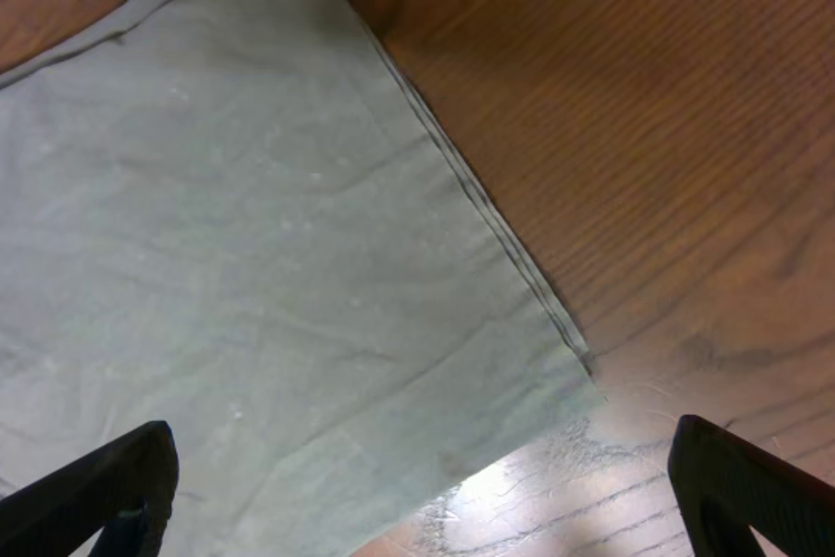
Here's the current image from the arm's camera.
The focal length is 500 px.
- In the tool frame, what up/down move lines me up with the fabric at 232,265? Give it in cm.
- Down by 2.7 cm.
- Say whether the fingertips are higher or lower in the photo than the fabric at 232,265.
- Lower.
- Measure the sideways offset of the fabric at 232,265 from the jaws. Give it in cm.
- Left by 9.3 cm.
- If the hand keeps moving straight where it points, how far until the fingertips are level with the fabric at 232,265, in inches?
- 6.1 in.
